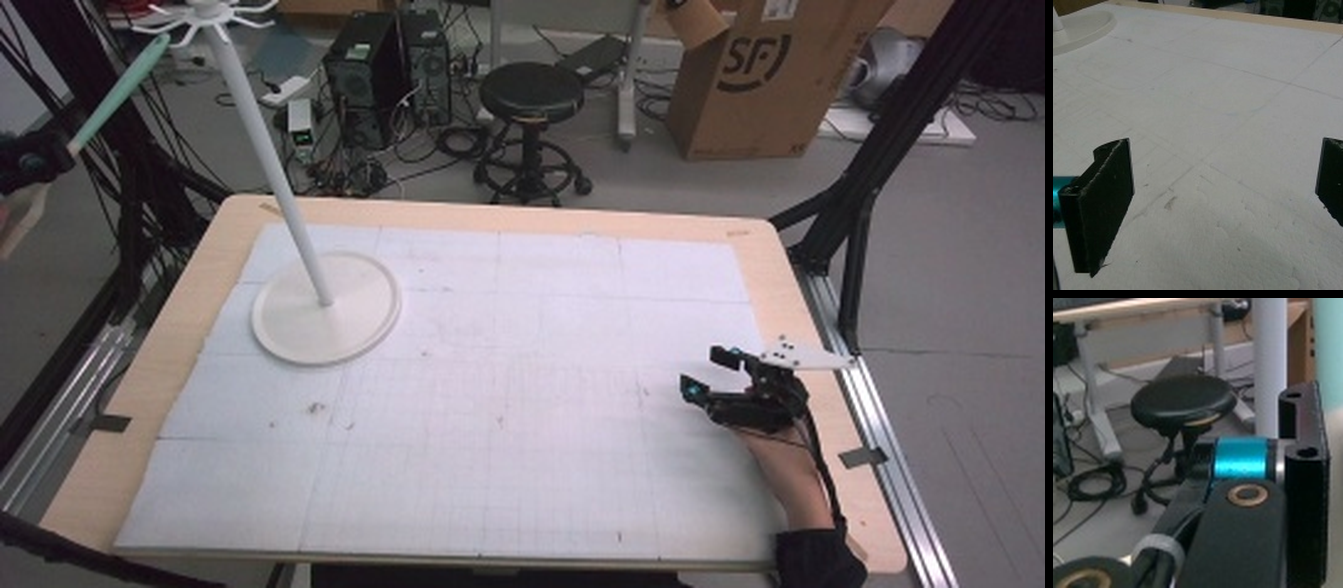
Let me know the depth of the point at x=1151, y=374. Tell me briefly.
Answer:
Maybe 272 centimeters.
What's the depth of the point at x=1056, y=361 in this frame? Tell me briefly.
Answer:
Close to 275 centimeters.
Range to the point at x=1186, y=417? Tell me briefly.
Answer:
Roughly 132 centimeters.
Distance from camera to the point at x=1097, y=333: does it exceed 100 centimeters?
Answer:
Yes.
